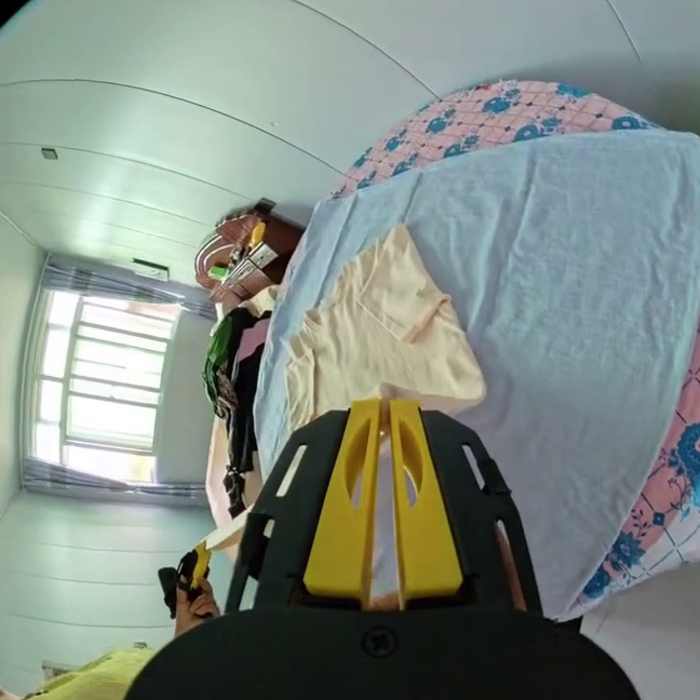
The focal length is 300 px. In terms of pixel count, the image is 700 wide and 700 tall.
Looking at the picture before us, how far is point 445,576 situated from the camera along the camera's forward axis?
5.0cm

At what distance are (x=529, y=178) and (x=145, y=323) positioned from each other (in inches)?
154.65

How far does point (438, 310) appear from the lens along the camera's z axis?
1.636 feet

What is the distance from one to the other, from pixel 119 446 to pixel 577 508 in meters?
4.326

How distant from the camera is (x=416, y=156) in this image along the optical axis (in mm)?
716

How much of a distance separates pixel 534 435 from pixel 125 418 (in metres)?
4.166

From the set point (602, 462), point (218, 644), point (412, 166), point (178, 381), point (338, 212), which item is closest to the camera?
point (218, 644)

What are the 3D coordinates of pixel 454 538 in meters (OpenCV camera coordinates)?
(0.024, 0.043, 0.058)

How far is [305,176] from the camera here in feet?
4.141

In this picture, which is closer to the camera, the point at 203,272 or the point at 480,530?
the point at 480,530

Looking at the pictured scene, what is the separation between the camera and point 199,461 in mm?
3501

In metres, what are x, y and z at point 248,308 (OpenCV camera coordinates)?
(-0.858, -0.371, 2.535)

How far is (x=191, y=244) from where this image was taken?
2.210 metres

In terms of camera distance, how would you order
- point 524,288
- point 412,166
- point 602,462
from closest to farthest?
point 602,462
point 524,288
point 412,166

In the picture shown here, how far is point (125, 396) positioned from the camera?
3131 mm

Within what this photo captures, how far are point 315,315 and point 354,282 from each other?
185 mm

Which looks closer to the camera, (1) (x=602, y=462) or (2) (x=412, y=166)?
(1) (x=602, y=462)

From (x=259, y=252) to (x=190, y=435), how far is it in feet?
9.174

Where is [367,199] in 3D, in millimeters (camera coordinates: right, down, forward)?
(41, -441, 840)

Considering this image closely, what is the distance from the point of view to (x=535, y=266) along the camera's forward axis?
0.378m

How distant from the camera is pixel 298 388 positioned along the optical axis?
34.27 inches

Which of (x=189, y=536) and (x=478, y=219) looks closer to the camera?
(x=478, y=219)

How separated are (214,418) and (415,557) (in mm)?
3909
